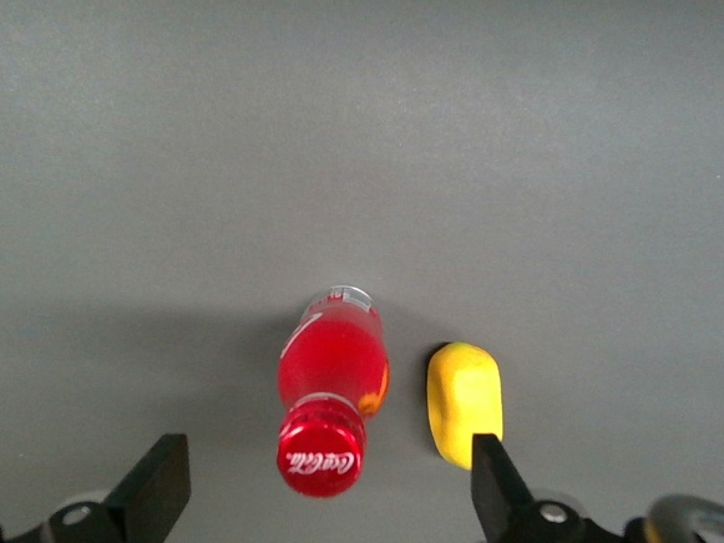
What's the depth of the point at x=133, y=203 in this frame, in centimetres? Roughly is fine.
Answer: 31 cm
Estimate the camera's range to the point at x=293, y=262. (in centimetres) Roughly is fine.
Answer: 32 cm
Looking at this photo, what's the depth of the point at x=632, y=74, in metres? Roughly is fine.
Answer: 0.31 m
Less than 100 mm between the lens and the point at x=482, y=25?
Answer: nope
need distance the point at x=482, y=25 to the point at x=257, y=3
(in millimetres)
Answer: 143 mm
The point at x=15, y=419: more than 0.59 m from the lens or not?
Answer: nope
